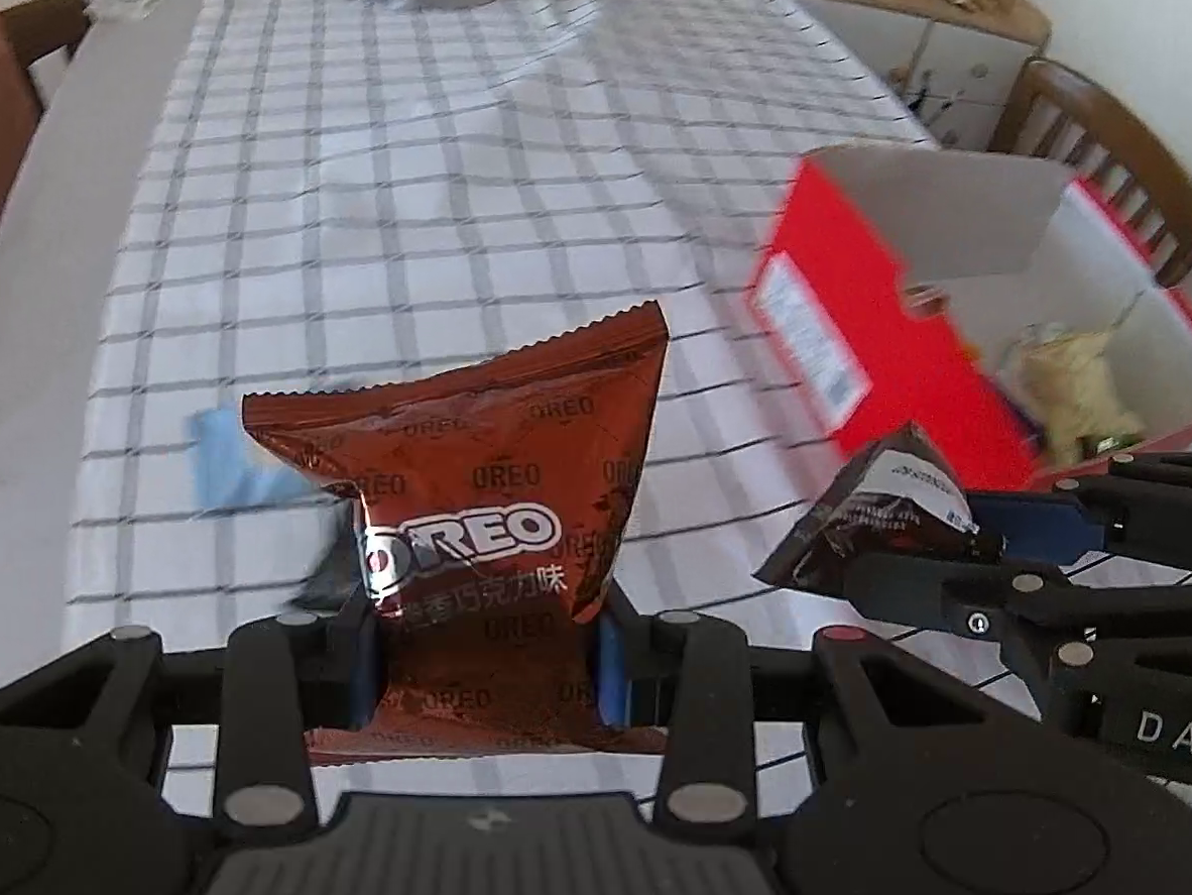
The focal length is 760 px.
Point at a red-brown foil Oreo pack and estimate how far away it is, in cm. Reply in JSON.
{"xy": [492, 479], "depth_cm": 12.7}
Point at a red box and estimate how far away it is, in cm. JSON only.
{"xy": [1019, 238], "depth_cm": 46.4}
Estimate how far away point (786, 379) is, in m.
0.411
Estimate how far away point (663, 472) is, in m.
0.362
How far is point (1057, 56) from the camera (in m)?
0.911
